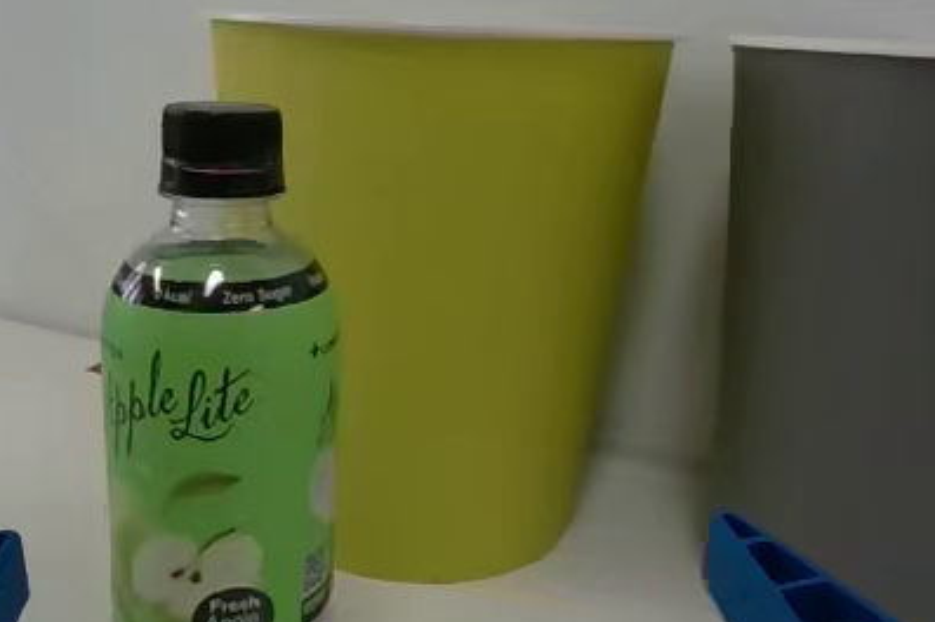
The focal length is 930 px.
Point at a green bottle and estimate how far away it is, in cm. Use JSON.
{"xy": [217, 359], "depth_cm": 21.8}
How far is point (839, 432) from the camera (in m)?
0.305
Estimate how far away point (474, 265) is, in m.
0.338
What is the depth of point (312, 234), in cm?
34.2
